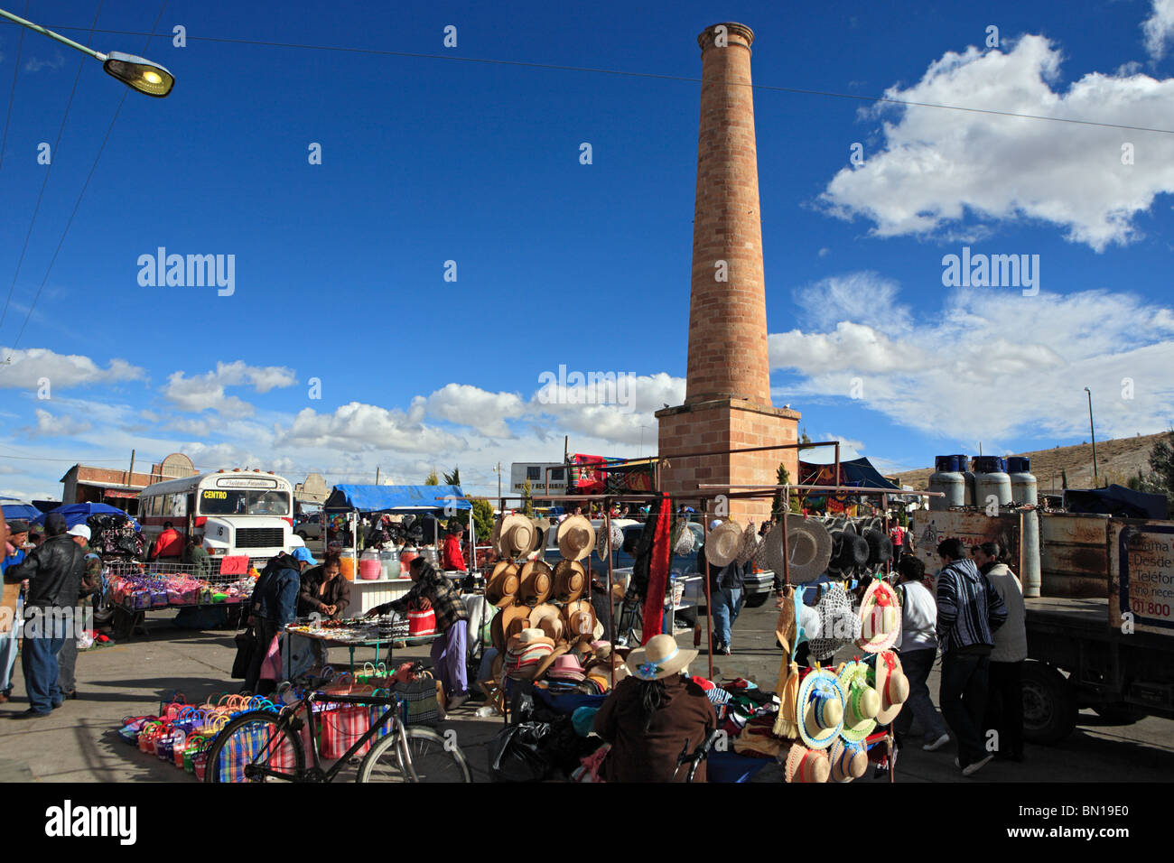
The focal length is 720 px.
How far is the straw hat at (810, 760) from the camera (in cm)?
457.8
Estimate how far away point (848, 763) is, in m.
4.879
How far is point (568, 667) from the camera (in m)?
6.656
